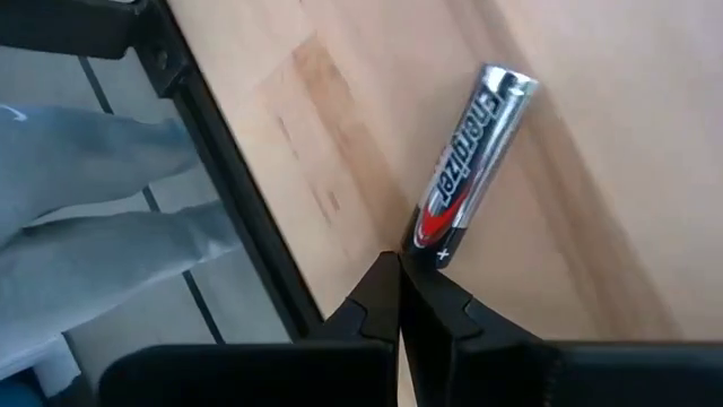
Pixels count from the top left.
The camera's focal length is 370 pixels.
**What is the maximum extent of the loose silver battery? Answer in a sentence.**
The actual length of the loose silver battery is close to 4.7 centimetres.

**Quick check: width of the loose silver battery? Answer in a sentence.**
In reality, the loose silver battery is 1.3 centimetres wide.

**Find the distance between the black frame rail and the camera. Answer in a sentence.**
Measured from the camera, the black frame rail is 13.0 centimetres away.

